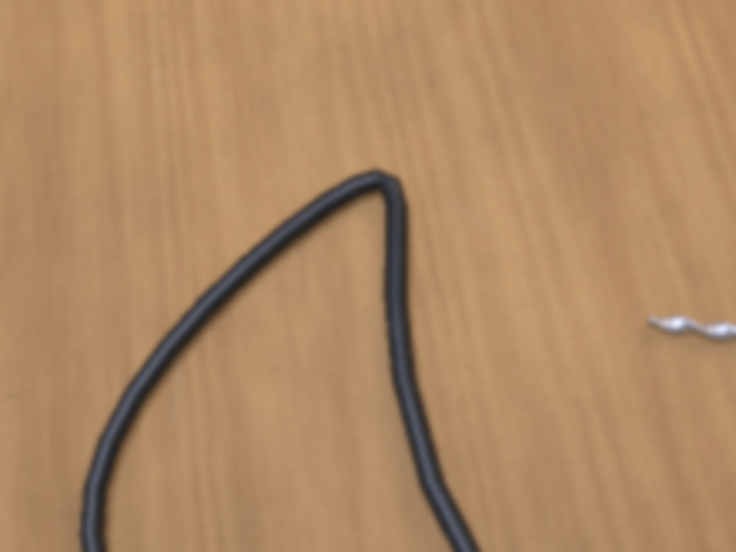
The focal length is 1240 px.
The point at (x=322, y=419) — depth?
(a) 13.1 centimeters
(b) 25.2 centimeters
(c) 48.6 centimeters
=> b
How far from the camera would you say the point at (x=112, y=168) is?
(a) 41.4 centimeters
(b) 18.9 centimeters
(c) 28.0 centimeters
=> c
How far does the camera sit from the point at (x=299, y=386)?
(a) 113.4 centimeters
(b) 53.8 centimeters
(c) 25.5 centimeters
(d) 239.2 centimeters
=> c
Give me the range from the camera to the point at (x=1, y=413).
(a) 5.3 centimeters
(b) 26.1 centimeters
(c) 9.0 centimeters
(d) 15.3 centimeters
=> b
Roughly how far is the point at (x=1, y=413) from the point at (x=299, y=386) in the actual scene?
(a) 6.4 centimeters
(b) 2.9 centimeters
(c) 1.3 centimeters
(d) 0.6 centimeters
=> a
